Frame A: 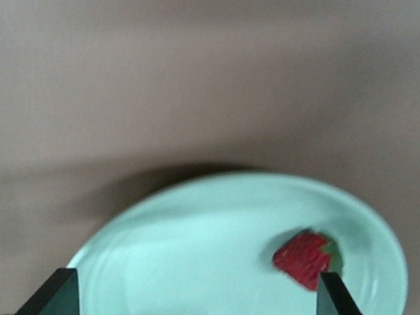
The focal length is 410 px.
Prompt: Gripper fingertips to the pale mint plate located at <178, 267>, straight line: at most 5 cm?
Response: No

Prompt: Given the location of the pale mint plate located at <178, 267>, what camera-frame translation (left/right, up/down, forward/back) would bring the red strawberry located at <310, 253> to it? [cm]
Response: 7.2 cm left, then 1.1 cm down, then 1.2 cm forward

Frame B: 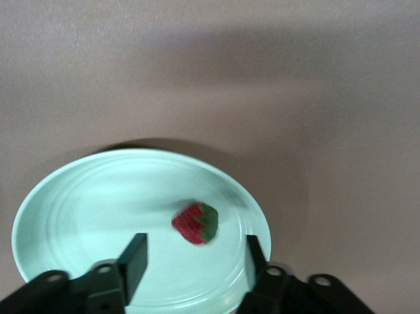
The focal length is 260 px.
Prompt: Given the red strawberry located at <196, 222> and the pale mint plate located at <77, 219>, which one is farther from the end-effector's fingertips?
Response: The pale mint plate

